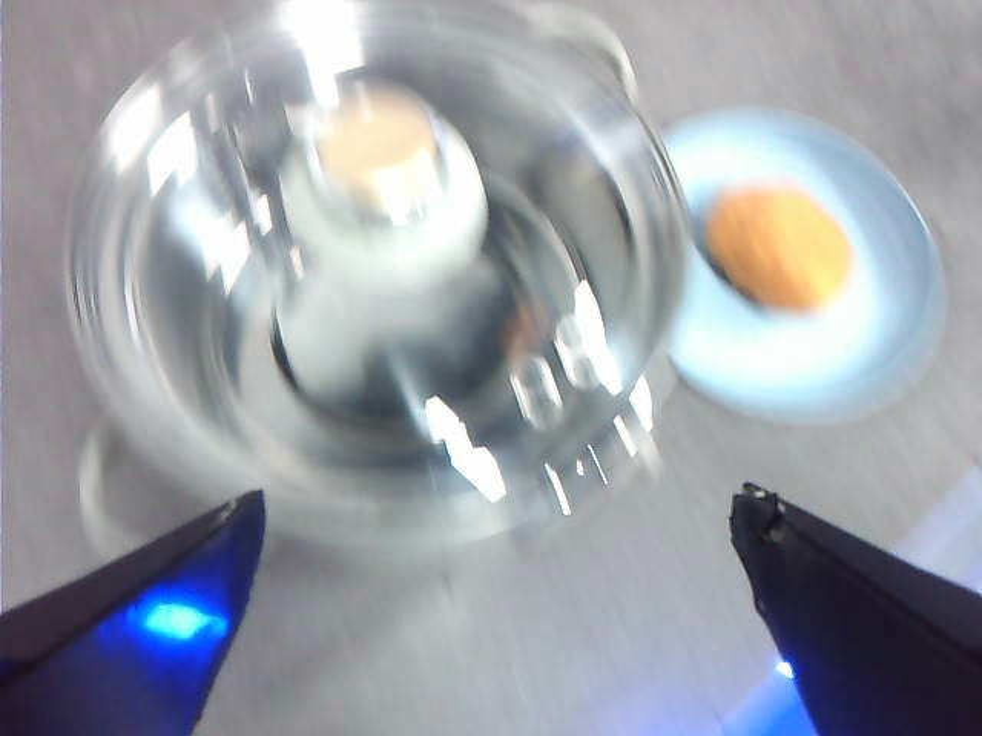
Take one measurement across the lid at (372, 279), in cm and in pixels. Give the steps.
Actual size ≈ 24.3 cm
Edges: (69, 279), (680, 279)
Apparent size = 680 − 69 = 611 px
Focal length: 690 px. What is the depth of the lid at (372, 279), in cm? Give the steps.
Depth = focal length × actual size ÷ apparent size = 690 × 24.3 ÷ 611 = 27.4 cm
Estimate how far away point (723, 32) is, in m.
0.499
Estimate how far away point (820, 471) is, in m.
0.405
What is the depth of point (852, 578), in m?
0.078
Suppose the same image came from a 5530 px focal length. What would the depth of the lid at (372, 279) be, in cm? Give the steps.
Depth = focal length × actual size ÷ apparent size = 5530 × 24.3 ÷ 611 = 219.9 cm
